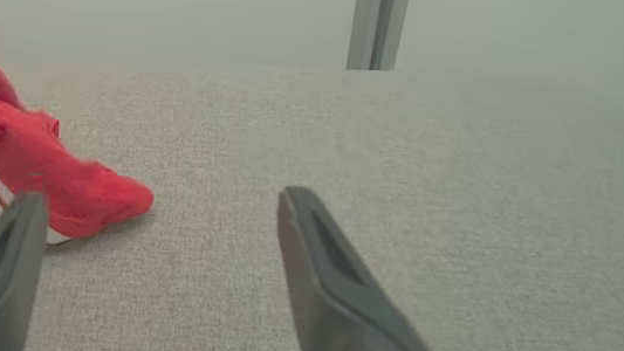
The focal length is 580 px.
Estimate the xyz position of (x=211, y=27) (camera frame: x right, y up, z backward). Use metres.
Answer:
(-0.135, 0.201, -0.775)

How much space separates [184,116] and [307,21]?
44.4cm

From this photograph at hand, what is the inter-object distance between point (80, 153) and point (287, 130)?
0.444ft

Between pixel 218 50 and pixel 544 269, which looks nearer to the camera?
pixel 544 269

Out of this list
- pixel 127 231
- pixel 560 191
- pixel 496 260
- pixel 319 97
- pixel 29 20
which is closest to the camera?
pixel 127 231

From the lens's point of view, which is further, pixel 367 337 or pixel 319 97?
pixel 319 97

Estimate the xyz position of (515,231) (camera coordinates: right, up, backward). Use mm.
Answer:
(99, -28, -330)

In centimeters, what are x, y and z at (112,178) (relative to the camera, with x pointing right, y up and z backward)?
(-9.0, -0.2, -25.3)

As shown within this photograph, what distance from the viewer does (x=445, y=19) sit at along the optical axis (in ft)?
2.688

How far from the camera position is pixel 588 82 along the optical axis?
0.893 metres

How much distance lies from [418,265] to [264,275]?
7.4 cm

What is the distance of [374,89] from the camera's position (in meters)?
0.470

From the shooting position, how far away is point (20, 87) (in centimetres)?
40.2

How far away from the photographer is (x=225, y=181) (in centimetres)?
32.1

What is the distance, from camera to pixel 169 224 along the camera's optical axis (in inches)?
11.13

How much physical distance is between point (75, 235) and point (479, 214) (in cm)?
21.0

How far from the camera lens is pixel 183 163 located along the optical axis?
1.088ft

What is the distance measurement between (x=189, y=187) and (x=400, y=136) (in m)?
0.155

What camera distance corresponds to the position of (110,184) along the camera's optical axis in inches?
9.92

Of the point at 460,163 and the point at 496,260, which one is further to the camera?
the point at 460,163

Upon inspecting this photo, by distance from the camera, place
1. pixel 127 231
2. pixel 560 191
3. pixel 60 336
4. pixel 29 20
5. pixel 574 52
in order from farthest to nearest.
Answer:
1. pixel 574 52
2. pixel 29 20
3. pixel 560 191
4. pixel 127 231
5. pixel 60 336

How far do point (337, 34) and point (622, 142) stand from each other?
17.07 inches

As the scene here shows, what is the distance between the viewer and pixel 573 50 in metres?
0.868
